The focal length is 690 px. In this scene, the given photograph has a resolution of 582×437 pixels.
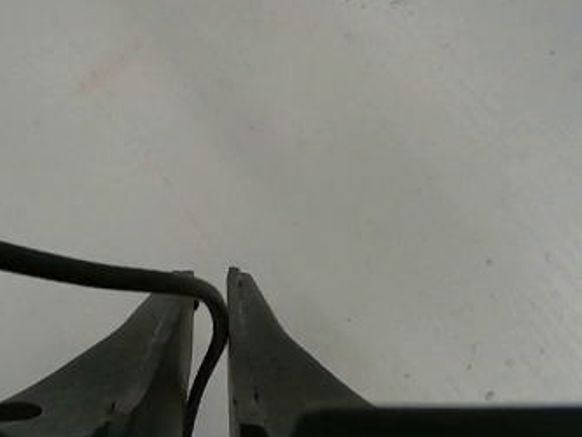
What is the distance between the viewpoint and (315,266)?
22.2 centimetres

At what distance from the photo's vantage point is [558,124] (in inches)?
9.35

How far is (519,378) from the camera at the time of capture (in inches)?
8.09

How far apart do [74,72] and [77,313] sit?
0.314 ft

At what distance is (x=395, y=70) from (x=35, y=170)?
0.441 ft

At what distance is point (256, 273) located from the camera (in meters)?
0.222

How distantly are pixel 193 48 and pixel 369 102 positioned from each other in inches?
2.76

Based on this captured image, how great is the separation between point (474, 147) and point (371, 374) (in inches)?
3.34

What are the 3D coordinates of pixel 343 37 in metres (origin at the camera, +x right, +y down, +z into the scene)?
(0.019, -0.067, 0.256)

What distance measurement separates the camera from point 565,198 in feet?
0.745

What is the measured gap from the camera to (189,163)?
238 mm

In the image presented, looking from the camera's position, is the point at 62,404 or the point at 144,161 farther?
the point at 144,161

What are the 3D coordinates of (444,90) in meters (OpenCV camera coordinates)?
(0.054, -0.045, 0.245)

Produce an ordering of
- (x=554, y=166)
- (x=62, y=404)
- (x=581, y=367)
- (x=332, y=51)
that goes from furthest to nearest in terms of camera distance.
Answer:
(x=332, y=51) → (x=554, y=166) → (x=581, y=367) → (x=62, y=404)

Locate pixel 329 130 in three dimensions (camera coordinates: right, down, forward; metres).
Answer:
(0.013, -0.031, 0.241)

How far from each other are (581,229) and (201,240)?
0.121 m

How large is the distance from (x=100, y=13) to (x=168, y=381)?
201 mm

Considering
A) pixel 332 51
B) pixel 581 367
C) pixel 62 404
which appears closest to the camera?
pixel 62 404

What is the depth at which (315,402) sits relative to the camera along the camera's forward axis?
3.24 inches

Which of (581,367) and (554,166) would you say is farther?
(554,166)

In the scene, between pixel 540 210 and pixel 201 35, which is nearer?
pixel 540 210

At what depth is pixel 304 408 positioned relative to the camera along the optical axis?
0.255ft

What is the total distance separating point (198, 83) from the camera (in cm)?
25.1
